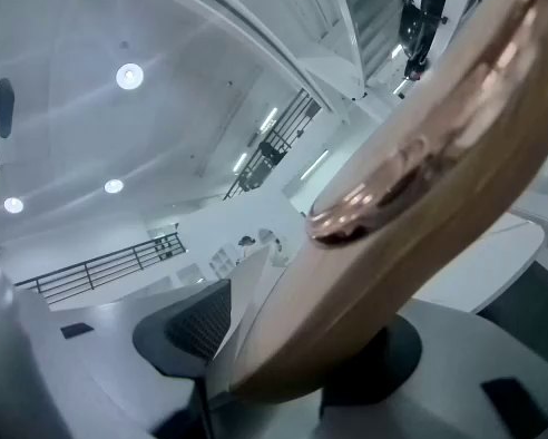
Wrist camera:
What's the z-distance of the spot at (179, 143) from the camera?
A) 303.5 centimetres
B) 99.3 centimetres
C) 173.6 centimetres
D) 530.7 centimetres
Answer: D) 530.7 centimetres
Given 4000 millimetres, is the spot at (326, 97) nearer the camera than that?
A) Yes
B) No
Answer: A) Yes
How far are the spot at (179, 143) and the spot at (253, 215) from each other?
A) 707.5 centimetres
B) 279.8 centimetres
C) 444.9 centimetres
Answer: C) 444.9 centimetres
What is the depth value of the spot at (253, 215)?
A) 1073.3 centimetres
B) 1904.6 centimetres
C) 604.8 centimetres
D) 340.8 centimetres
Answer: D) 340.8 centimetres
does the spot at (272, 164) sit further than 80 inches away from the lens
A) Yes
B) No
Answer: A) Yes
